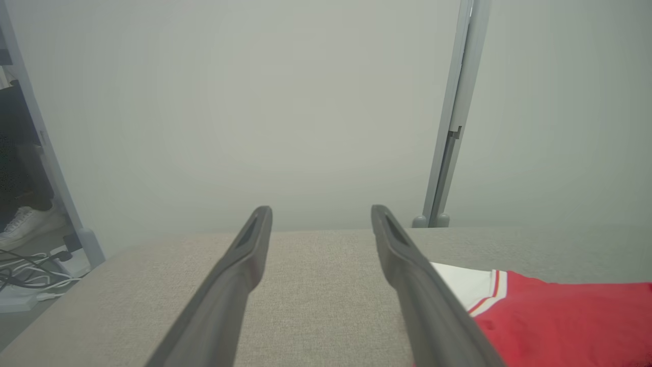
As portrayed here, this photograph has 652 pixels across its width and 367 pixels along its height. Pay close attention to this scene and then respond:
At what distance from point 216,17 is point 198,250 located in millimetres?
480

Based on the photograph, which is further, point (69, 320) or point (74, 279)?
point (74, 279)

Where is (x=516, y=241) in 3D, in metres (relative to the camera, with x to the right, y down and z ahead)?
(0.315, 0.077, 0.402)

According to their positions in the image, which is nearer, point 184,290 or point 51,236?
point 184,290

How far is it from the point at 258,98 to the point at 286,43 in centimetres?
13.6

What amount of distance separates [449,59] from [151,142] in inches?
29.53

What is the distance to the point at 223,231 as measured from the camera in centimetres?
71.3

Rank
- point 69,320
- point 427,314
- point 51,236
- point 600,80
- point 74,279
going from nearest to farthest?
1. point 427,314
2. point 69,320
3. point 600,80
4. point 74,279
5. point 51,236

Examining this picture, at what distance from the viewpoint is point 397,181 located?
70.5 cm

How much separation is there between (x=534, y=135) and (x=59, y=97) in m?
1.200

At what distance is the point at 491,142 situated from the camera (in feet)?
2.235

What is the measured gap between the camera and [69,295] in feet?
1.007

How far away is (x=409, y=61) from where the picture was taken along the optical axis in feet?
1.914

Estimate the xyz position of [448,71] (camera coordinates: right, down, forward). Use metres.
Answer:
(0.299, -0.300, 0.599)

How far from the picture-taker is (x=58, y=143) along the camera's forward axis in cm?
57.5

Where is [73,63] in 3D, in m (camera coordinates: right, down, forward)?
(-0.551, -0.287, 0.513)

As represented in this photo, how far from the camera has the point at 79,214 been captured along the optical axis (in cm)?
65.6

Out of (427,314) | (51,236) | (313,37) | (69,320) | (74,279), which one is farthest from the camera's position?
(51,236)

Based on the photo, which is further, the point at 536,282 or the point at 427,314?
the point at 536,282

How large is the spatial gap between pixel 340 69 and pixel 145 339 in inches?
23.26

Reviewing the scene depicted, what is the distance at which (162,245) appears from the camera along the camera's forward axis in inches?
15.92

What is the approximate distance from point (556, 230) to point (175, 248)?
67.1 cm

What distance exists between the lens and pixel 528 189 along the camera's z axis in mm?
745
